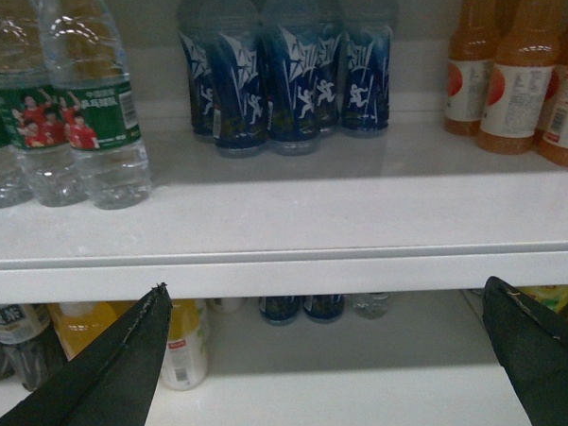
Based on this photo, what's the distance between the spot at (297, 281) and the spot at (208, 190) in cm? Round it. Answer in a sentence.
I get 16 centimeters.
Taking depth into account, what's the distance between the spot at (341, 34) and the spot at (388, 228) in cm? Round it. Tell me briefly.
Best guess: 29 centimeters.
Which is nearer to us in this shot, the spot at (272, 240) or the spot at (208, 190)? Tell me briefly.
Closer: the spot at (272, 240)
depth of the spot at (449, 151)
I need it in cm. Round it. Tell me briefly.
Looks like 48 centimeters.
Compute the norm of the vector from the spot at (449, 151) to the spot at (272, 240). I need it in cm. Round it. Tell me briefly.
Around 29 centimeters, point to point.
